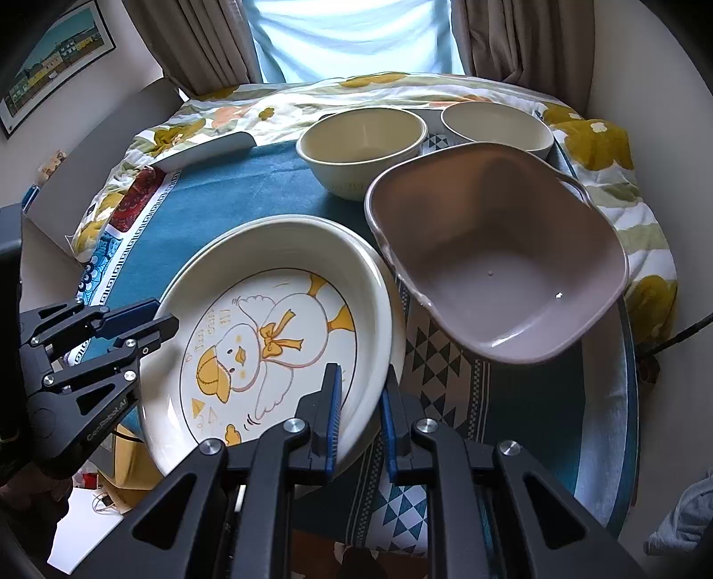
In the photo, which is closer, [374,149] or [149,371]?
[149,371]

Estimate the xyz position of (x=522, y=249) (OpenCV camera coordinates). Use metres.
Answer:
(0.126, -0.040, 0.179)

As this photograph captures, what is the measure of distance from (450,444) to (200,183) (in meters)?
0.429

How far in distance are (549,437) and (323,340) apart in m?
0.150

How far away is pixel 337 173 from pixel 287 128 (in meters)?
0.729

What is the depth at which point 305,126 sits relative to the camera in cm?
69.7

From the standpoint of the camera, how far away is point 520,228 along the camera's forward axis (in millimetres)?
180

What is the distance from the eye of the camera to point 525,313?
0.523ft

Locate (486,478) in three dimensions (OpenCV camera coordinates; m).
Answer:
(0.037, 0.051, 0.061)

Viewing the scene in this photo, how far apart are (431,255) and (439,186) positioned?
0.050 meters

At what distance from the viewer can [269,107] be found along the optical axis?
79.1 centimetres

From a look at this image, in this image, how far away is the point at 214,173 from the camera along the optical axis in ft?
1.089

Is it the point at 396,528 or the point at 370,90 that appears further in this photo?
the point at 370,90

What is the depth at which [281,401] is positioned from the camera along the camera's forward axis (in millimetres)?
131

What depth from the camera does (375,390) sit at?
0.316 feet

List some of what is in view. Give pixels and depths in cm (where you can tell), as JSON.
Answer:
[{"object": "floral cloth", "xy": [593, 143]}, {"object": "cream bowl", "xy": [361, 147], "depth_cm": 24.5}, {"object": "yellow duck drawing", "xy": [268, 339], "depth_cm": 14.9}, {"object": "mauve square basin", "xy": [495, 258], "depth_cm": 18.3}]

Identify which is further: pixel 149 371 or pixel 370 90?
pixel 370 90

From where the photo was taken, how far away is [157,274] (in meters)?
0.250
